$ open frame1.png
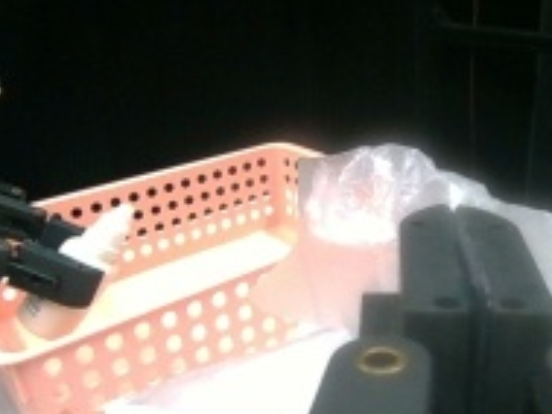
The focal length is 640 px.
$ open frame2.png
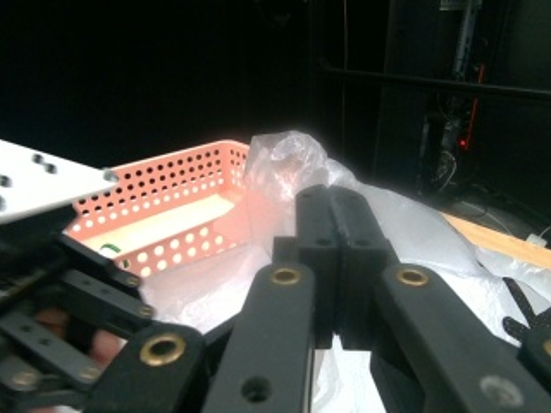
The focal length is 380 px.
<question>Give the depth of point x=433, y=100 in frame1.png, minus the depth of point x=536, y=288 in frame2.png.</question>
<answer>4.0 feet</answer>
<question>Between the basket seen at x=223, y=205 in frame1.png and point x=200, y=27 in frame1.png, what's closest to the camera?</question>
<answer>the basket seen at x=223, y=205 in frame1.png</answer>
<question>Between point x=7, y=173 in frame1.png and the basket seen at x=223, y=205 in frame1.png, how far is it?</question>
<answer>2.4 feet</answer>
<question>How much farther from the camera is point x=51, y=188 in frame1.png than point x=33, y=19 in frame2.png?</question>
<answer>1.0 feet</answer>
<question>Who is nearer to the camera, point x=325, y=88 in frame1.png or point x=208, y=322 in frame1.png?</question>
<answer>point x=208, y=322 in frame1.png</answer>
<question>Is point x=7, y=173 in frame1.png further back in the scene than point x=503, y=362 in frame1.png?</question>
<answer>yes</answer>
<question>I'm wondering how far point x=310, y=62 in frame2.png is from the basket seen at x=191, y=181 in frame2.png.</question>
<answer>3.5 feet</answer>
